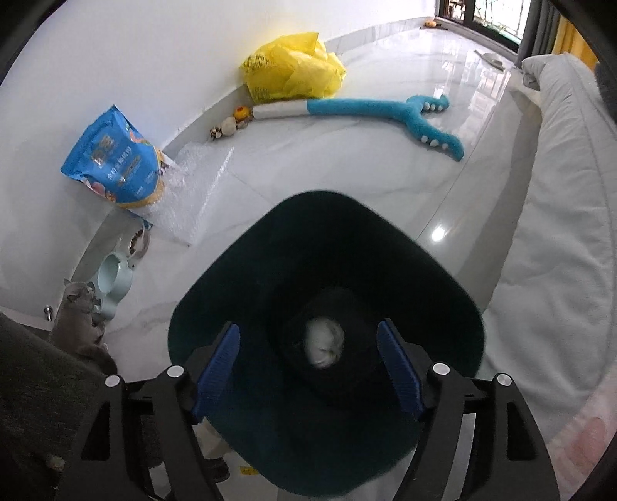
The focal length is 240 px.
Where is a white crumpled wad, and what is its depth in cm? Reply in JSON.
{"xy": [324, 340], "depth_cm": 38.3}
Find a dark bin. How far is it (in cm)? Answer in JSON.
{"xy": [443, 292], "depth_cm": 16.7}
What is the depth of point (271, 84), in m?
0.560
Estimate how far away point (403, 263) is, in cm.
19.0
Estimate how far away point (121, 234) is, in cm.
60.5
